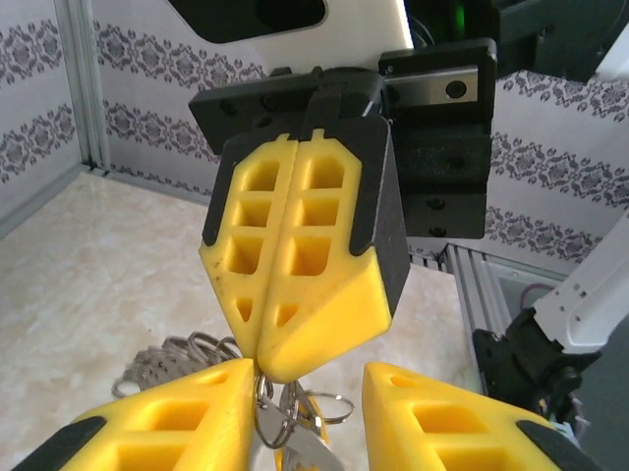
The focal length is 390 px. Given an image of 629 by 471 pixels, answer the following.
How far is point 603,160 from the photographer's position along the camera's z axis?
63.1 cm

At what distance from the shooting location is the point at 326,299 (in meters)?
0.09

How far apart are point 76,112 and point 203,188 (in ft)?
0.86

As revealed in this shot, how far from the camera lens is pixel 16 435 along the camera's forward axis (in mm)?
374

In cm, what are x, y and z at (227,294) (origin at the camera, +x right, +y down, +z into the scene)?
(-2.1, 1.5, 10.2)

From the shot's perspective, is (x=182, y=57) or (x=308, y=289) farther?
(x=182, y=57)

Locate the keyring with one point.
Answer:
(280, 407)

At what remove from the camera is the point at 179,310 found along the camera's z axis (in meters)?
0.52

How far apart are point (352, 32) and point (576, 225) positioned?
0.77m

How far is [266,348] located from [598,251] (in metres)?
0.45

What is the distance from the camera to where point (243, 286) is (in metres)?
0.10

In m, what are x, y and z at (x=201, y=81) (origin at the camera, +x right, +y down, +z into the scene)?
(-0.181, -0.269, 0.658)

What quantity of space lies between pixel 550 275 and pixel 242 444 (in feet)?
2.80

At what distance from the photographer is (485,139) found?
0.12 m

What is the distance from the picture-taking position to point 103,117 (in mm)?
726

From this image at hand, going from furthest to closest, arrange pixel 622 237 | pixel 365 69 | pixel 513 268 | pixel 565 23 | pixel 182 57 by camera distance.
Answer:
pixel 513 268 → pixel 182 57 → pixel 622 237 → pixel 565 23 → pixel 365 69

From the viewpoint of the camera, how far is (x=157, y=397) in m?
0.07

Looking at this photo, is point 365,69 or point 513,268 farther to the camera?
point 513,268
